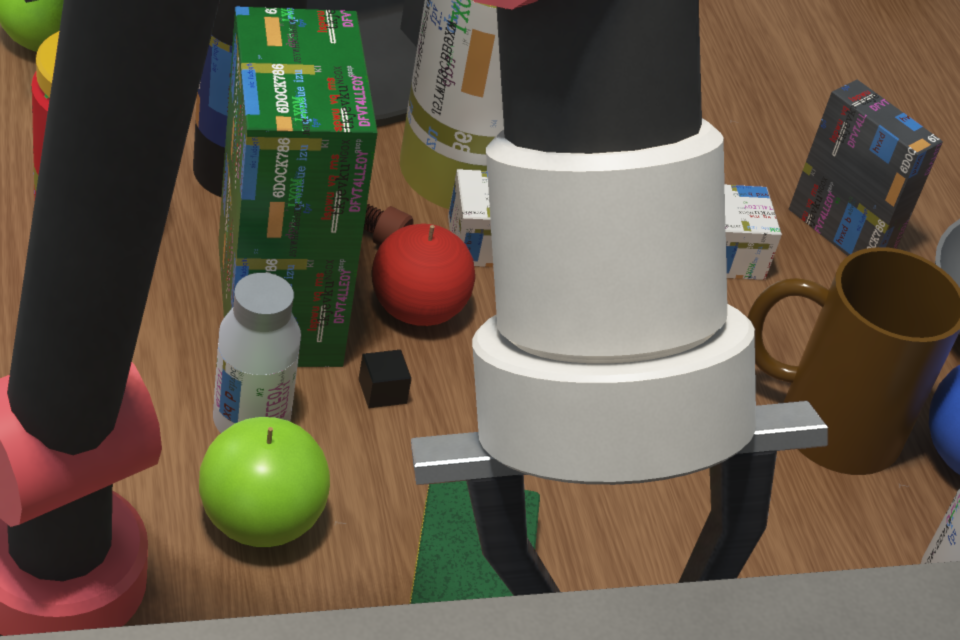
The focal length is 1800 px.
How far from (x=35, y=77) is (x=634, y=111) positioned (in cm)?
63.2

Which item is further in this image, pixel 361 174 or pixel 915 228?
pixel 915 228

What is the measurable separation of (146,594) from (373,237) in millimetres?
286

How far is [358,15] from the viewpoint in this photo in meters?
1.25

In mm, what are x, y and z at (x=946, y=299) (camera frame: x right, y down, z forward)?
(257, -11, 993)

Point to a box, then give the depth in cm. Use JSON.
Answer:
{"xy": [863, 171], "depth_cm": 112.0}

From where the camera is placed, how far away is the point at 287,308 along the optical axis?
91.6 centimetres

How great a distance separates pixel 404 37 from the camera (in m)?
1.24

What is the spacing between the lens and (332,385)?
3.316 feet

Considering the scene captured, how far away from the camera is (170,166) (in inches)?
25.06

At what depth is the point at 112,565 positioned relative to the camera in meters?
0.86

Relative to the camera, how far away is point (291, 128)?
89.2 cm

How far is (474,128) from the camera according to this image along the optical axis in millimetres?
1084

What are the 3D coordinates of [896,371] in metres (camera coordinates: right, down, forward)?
(0.223, 0.028, 0.964)

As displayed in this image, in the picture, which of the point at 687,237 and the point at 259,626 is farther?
the point at 687,237

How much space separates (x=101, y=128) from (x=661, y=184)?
0.25 metres

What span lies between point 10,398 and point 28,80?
1.436 ft

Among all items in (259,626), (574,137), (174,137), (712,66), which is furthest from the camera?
(712,66)
